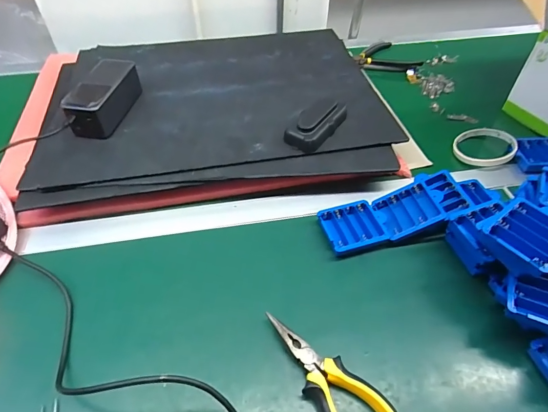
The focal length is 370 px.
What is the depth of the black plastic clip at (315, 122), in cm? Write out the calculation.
Edges: (337, 100), (295, 147)
True size ≈ 8.8 cm
Apparent size = sqrt((337 - 295)^2 + (147 - 100)^2) = 63 px
Depth = focal length * true size / apparent size = 370 * 8.8 / 63 = 51.7 cm
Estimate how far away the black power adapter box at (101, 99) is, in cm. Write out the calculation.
Edges: (72, 130), (136, 67)
True size ≈ 13.0 cm
Apparent size = sqrt((136 - 72)^2 + (130 - 67)^2) = 90 px
Depth = focal length * true size / apparent size = 370 * 13.0 / 90 = 53.4 cm
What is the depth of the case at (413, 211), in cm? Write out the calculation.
Edges: (382, 223), (433, 198)
True size ≈ 7.0 cm
Apparent size = sqrt((433 - 382)^2 + (223 - 198)^2) = 57 px
Depth = focal length * true size / apparent size = 370 * 7.0 / 57 = 45.4 cm
